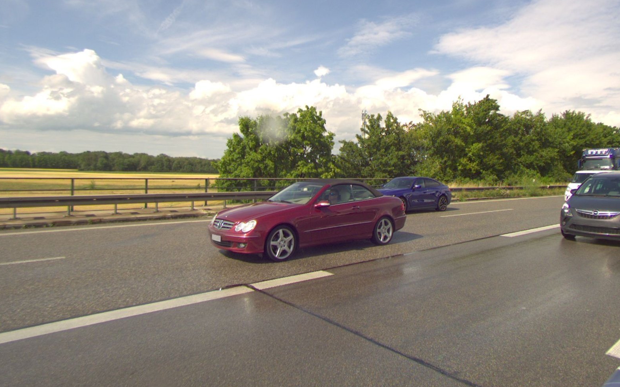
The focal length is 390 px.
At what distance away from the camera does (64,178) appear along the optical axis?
1297 centimetres

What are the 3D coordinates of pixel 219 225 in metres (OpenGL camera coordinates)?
(-1.68, -0.57, -7.34)

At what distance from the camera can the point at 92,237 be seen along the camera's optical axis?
359 inches

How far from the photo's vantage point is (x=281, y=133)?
80.8ft

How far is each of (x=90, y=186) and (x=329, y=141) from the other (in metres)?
17.0

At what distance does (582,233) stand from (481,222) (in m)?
3.37

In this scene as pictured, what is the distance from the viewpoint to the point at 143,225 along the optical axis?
11.2m

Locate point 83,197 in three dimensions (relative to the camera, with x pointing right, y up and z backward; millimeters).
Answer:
(-7024, -124, -12291)

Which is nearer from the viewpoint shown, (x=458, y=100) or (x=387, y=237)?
(x=387, y=237)

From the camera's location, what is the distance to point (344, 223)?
7.71m

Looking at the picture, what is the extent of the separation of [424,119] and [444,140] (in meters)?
2.66

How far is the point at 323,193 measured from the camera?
24.8 ft

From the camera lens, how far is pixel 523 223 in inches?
479

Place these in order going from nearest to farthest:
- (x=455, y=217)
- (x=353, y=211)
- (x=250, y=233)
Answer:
(x=250, y=233) → (x=353, y=211) → (x=455, y=217)

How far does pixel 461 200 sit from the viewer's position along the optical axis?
75.0 feet

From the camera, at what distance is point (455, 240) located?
8.96 m

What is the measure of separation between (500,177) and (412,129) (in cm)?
893

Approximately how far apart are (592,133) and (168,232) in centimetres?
5545

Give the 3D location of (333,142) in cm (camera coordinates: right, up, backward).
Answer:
(192, 403, -3203)

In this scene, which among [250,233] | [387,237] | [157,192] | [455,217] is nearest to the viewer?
[250,233]

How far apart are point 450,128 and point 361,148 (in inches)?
313

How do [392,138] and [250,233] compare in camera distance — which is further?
[392,138]

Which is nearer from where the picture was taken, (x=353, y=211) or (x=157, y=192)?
(x=353, y=211)
